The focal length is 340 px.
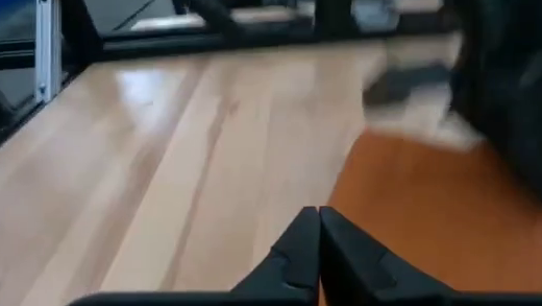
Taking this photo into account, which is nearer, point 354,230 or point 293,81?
point 354,230

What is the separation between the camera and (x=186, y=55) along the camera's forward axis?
0.488 meters

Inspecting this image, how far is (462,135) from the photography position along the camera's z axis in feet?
0.913

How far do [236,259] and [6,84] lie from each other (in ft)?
1.479

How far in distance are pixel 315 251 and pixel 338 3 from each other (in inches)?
17.14

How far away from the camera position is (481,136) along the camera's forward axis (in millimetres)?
196

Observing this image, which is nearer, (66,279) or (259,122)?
(66,279)

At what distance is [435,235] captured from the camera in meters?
0.205

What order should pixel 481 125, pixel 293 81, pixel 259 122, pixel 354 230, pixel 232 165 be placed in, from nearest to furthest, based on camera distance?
pixel 354 230, pixel 481 125, pixel 232 165, pixel 259 122, pixel 293 81

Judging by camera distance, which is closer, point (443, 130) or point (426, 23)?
point (443, 130)

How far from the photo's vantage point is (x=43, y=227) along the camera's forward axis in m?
0.260

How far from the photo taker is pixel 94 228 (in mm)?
253

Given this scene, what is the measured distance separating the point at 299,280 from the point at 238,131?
0.273m

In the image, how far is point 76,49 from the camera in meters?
0.481

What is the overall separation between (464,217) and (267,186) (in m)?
0.139

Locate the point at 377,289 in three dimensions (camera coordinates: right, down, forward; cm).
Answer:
(1.9, 2.4, 5.8)

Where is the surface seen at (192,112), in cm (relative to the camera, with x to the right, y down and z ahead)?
(-8.3, -4.3, 36.4)

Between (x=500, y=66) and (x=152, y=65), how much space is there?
0.424 metres

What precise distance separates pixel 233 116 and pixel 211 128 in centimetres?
2.8

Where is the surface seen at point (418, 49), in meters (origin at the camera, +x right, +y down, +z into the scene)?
(0.185, -0.129, 0.418)

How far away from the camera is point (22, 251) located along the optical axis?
0.245 metres

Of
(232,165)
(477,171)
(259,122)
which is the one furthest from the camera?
(259,122)

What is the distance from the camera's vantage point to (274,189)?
259mm
